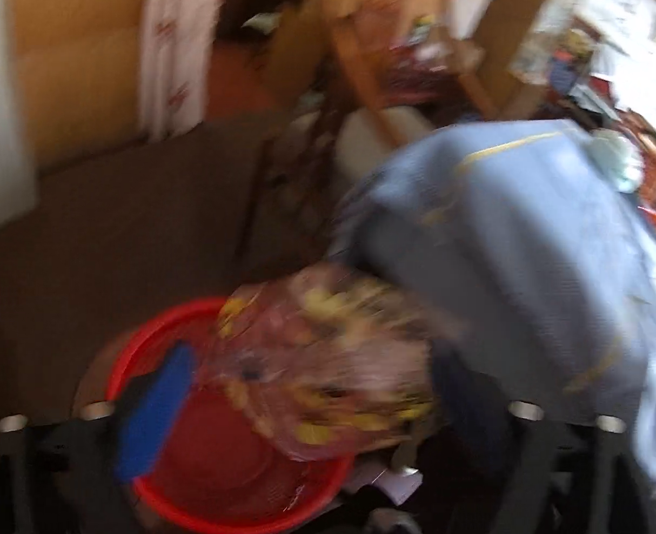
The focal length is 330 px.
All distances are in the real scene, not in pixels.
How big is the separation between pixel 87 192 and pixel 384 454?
50.58 inches

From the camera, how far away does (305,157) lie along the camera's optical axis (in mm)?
640

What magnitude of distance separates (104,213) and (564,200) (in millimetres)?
1198

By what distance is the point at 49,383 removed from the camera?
22.98 inches

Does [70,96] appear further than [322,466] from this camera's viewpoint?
Yes

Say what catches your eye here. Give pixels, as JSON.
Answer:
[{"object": "crumpled pink floral plastic bag", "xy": [328, 372]}, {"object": "red bin", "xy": [182, 491]}]

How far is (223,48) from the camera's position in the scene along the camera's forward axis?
7.595 feet

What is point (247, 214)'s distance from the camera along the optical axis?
0.89m

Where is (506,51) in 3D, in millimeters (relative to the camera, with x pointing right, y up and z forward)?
(1333, 1543, 1796)

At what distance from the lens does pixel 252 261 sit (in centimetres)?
103.5

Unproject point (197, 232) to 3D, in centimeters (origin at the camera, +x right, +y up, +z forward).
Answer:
(-42.8, 11.2, 103.2)

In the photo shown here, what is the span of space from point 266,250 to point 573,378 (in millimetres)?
995

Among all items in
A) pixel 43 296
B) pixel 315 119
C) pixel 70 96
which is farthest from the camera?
pixel 70 96

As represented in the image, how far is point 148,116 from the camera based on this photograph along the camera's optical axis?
1246mm

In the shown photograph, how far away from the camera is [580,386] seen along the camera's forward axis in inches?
6.23

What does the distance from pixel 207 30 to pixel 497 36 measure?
2.02 m

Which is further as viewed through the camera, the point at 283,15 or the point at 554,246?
the point at 283,15

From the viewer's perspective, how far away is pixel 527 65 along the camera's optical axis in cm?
212.8
